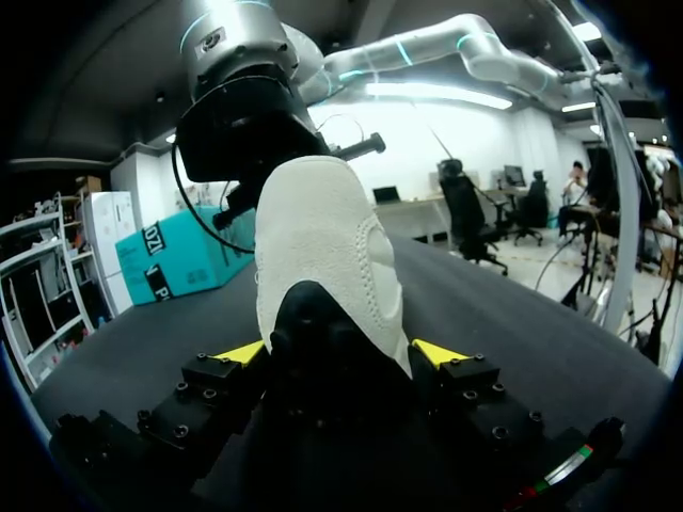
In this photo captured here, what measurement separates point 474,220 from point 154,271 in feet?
6.90

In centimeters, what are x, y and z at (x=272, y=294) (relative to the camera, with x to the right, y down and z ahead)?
(-3.0, 1.4, 9.4)

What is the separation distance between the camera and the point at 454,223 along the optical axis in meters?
1.87

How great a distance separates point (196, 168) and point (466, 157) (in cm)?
414.7

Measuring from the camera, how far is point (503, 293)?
0.574 ft

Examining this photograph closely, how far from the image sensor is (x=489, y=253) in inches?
82.26

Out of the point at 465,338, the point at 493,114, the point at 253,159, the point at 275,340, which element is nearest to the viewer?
the point at 275,340

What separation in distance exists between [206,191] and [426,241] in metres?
3.53

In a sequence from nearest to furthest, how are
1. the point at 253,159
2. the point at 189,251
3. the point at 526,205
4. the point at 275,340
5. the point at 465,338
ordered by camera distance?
the point at 275,340
the point at 253,159
the point at 465,338
the point at 189,251
the point at 526,205

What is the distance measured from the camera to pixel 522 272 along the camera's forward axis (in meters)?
1.71

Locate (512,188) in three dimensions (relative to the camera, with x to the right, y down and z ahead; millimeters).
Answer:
(3169, -1364, 3141)

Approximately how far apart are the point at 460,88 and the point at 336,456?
4.00 m

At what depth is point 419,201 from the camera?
256.4 cm

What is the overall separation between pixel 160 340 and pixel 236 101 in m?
0.27

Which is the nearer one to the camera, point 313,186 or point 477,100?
point 313,186

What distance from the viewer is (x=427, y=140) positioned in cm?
302.1

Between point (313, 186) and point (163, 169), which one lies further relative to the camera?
point (163, 169)

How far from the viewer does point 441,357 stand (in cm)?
8.2

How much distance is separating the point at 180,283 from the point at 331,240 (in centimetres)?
41.7

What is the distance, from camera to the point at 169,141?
89.90 inches

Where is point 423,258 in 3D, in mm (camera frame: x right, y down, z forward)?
(125, -5, 332)

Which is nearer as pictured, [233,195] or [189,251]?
[233,195]

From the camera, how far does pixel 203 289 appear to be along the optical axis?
37.1 centimetres
